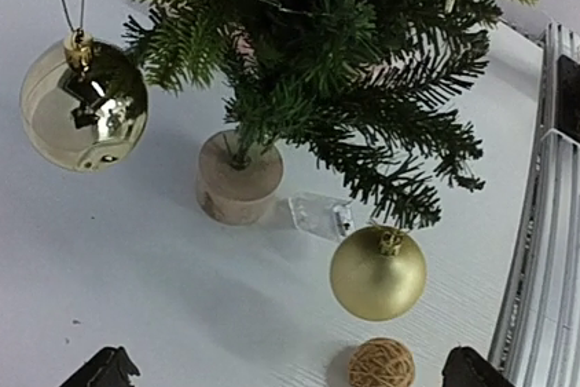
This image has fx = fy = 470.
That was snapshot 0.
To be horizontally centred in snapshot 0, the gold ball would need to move right.
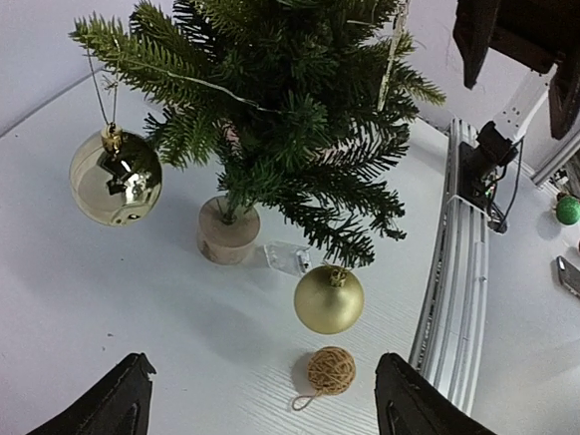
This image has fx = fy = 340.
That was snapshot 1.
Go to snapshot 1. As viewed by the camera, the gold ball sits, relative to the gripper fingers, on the left.
